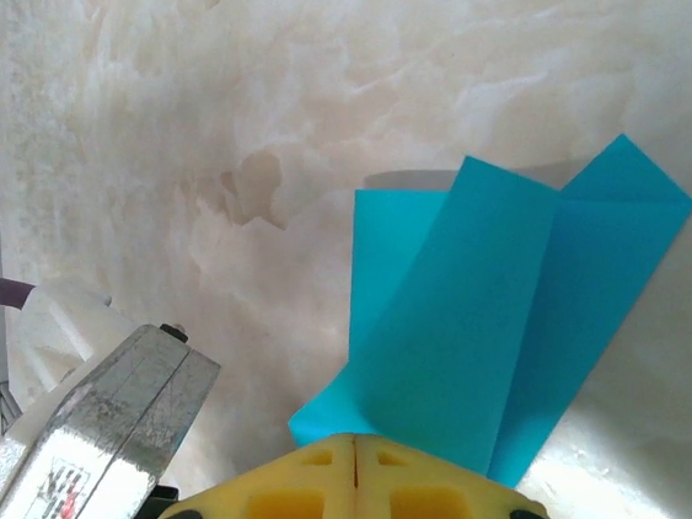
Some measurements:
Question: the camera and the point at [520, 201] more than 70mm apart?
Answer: Yes.

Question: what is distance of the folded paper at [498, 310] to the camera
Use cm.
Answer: Looks like 10.2cm.

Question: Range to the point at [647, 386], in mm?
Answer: Maybe 89mm.

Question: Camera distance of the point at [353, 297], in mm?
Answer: The camera is 143mm from the point at [353, 297].

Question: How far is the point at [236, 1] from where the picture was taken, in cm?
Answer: It's 17.9cm away.

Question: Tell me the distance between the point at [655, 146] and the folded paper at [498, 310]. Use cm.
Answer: Somewhere around 4.2cm.

